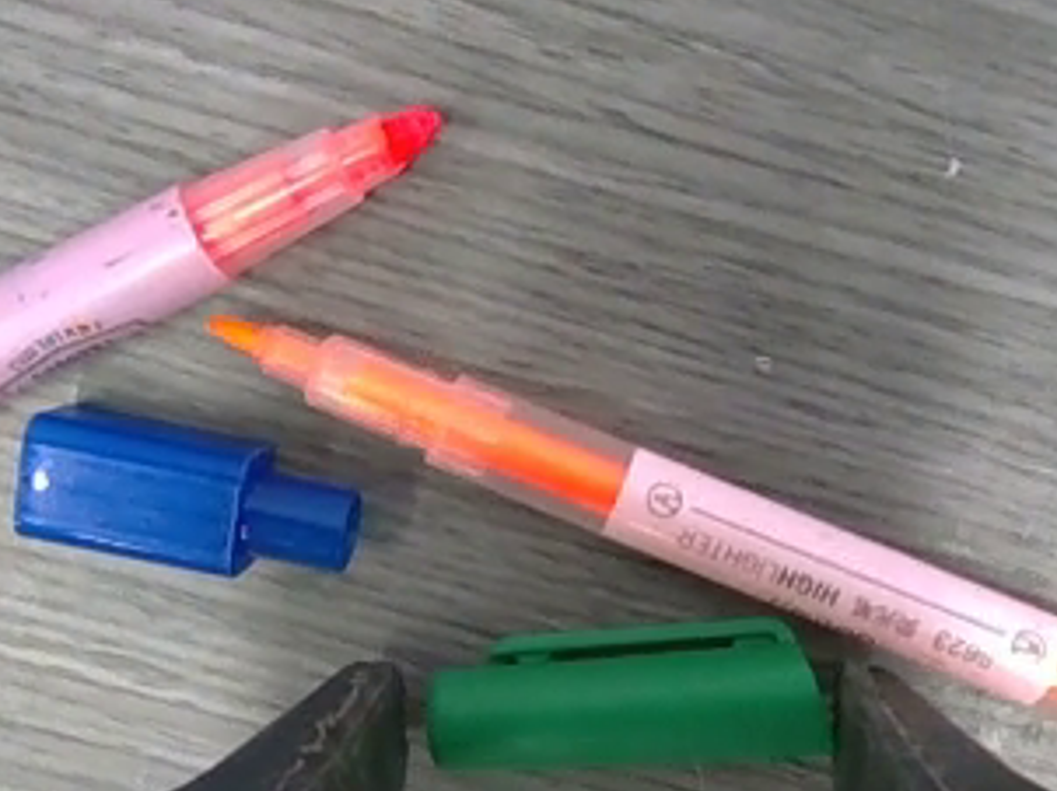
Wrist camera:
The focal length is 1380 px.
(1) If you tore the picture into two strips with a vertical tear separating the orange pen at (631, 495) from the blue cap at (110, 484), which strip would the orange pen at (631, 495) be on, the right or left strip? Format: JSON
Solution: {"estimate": "right"}
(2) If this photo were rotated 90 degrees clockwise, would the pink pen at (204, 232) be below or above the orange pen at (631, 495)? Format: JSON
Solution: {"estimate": "above"}
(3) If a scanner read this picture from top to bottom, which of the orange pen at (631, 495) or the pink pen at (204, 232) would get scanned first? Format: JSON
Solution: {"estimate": "the pink pen"}
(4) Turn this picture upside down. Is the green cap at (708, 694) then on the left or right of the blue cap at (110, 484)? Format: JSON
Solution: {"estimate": "left"}
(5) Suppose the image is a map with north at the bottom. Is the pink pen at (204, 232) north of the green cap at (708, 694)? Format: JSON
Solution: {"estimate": "no"}
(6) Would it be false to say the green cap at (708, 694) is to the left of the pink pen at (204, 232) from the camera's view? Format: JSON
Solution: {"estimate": "yes"}
